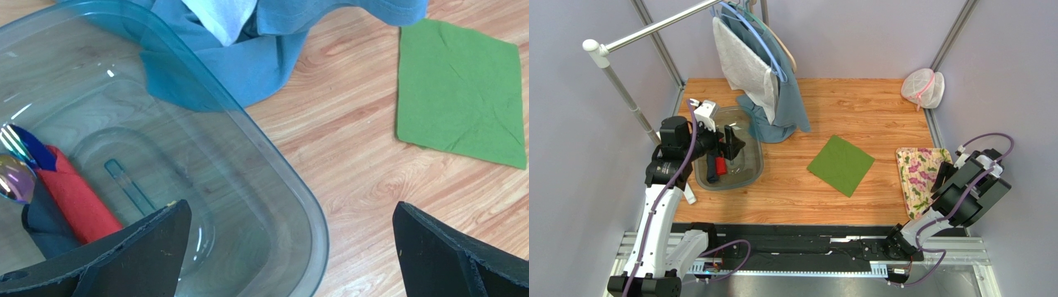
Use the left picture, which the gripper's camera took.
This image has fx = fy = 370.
How much reach is still needed along the approach axis to get level with the iridescent spoon at column 9, row 176?
Still 12.8 centimetres.
Where does the iridescent spoon at column 9, row 176 sit, left or right, with respect to the gripper?
Confirmed: left.
